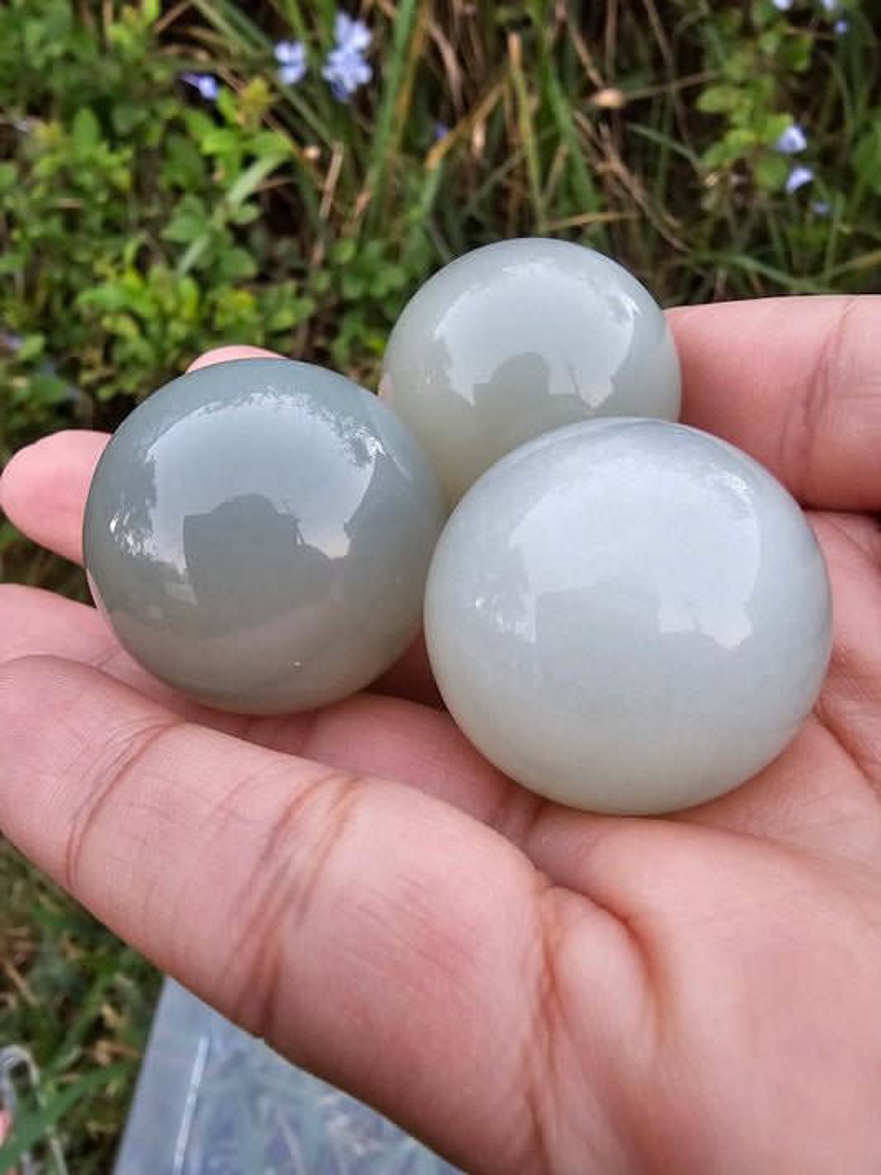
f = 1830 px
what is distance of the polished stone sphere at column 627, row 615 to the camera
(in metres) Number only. 0.177
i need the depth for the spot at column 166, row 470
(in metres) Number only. 0.187
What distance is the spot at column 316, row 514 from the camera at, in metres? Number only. 0.187
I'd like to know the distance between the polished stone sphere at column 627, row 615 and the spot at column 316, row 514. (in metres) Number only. 0.034
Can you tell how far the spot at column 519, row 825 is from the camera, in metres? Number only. 0.188
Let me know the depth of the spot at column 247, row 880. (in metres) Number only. 0.170
